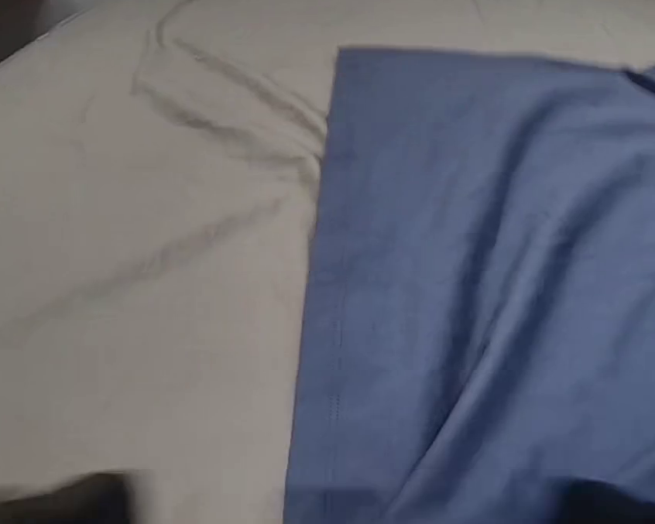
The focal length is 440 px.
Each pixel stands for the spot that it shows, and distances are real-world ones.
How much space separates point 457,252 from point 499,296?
0.118ft

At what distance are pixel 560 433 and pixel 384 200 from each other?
0.563ft

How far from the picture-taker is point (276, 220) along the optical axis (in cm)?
27.2

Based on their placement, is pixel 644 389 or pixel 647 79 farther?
pixel 647 79

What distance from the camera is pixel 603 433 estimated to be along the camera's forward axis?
6.18 inches

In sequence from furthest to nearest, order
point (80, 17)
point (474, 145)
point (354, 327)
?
point (80, 17)
point (474, 145)
point (354, 327)

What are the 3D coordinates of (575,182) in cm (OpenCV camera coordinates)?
(17.3, -5.7, 27.4)

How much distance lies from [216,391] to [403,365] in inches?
3.40

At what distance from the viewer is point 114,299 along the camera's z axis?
0.24 metres

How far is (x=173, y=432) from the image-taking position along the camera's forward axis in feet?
0.59

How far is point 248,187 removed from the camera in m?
0.30

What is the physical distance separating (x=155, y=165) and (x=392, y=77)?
0.24 meters

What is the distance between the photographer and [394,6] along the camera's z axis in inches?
24.67

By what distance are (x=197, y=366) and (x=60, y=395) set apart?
0.257 feet

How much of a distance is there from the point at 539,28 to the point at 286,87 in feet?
1.35

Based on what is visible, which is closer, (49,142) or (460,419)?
(460,419)

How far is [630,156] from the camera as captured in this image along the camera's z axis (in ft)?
0.97

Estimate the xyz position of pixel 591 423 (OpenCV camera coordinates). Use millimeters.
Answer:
(114, 70, 161)

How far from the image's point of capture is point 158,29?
0.67 m

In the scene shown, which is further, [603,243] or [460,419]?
[603,243]

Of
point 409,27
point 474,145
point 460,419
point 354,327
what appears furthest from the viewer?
point 409,27

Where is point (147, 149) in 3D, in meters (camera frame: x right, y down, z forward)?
(-0.157, -0.098, 0.357)

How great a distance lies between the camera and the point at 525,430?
0.16 meters
